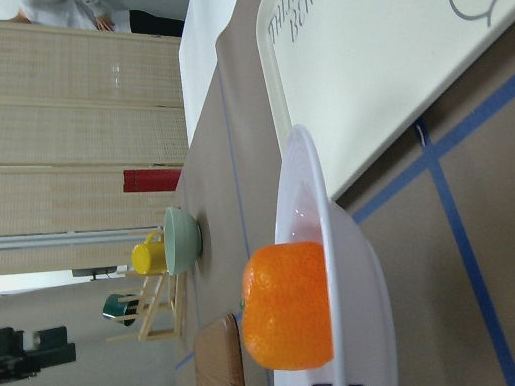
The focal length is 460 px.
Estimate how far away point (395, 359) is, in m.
0.162
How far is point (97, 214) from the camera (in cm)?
183.9
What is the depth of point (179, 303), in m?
1.114
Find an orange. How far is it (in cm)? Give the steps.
Position in the image: (286, 333)
Opposite edges: (278, 245), (290, 369)
Apparent size = sqrt((290 - 278)**2 + (369 - 245)**2) = 125 px
Physical size ~ 5.3 cm
Distance from the camera = focal length * physical size / apparent size = 460 * 5.3 / 125 = 19.5 cm
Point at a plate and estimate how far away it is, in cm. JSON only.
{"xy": [364, 360], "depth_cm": 15.2}
